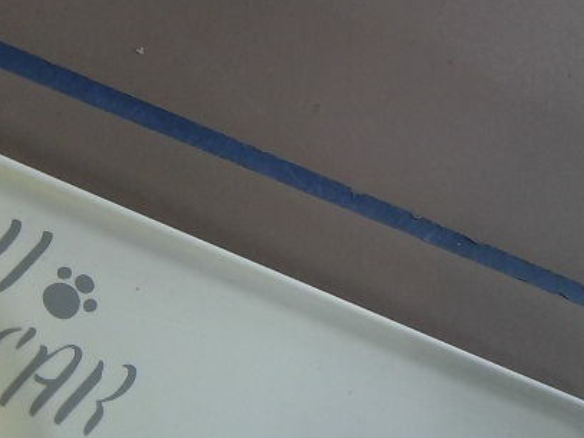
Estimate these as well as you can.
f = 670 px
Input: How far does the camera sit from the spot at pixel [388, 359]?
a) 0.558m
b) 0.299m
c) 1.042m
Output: b) 0.299m
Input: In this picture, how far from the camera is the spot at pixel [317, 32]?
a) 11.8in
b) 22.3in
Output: a) 11.8in
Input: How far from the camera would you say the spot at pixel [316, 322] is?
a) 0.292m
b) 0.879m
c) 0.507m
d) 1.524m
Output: a) 0.292m
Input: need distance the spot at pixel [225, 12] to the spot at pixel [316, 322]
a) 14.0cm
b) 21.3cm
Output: a) 14.0cm
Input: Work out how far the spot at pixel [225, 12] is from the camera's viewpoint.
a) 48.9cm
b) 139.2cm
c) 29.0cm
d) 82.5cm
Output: c) 29.0cm
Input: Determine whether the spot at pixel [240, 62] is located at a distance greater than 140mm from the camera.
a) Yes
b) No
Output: a) Yes
